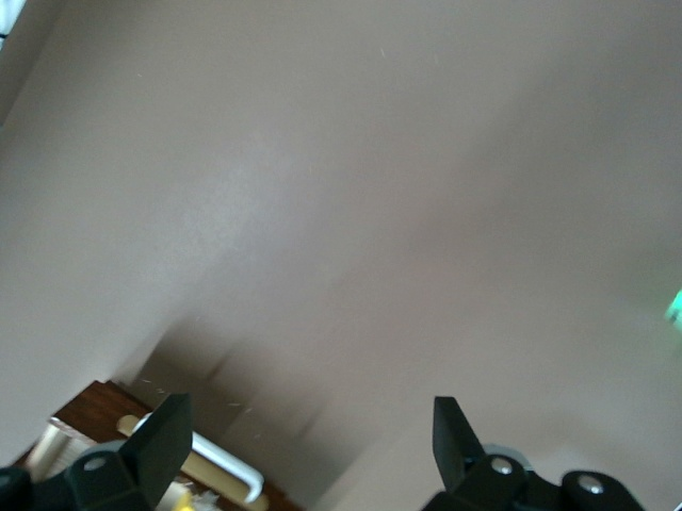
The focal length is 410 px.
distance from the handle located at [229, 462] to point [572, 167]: 569 mm
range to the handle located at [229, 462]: 488 mm
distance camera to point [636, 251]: 558 mm
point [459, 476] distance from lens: 115 mm
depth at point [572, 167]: 537 mm
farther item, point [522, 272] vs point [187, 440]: point [522, 272]
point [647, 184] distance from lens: 537 mm
